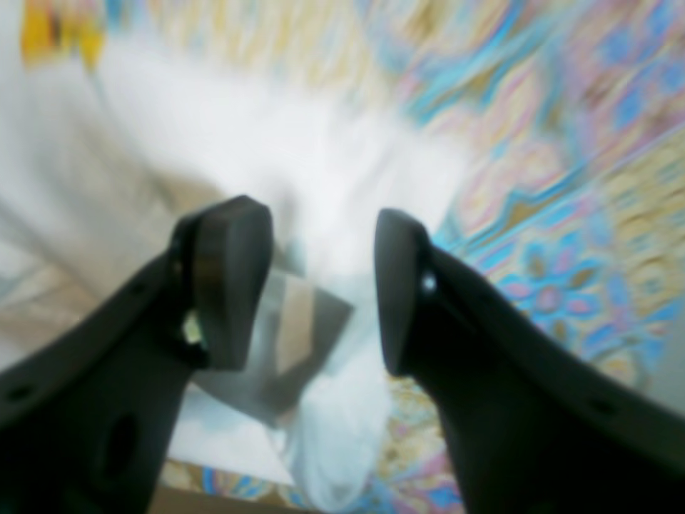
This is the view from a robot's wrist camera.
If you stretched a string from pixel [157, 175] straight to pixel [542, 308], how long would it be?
22.7 cm
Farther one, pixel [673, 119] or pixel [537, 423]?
pixel [673, 119]
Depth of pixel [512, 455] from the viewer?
6.6 cm
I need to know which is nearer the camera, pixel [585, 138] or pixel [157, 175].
pixel [157, 175]
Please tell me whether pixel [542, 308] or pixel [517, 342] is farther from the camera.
pixel [542, 308]
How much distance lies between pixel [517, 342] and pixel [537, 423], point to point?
1.3 cm
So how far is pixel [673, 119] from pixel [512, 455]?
26.3 cm
